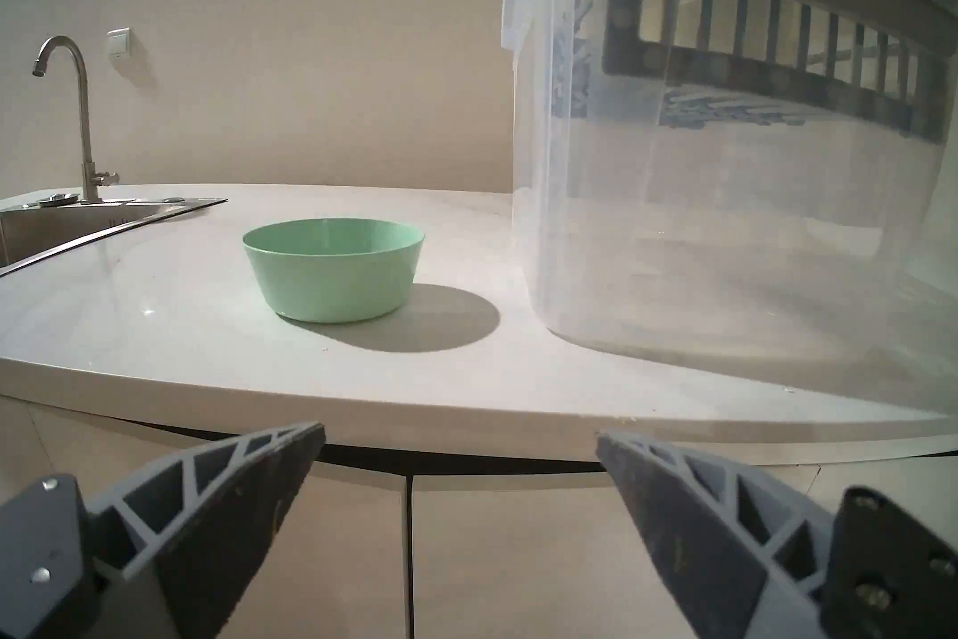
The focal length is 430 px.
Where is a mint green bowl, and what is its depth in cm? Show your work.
Location: (333, 266)
Edges: (253, 271), (416, 271)
Apparent size = 416 - 253 = 163 px
Real size: about 9.8 cm
Distance = focal length * real size / apparent size = 430 * 9.8 / 163 = 25.9 cm
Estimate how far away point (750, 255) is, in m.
0.22
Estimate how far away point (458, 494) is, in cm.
18.9
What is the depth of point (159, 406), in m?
0.20
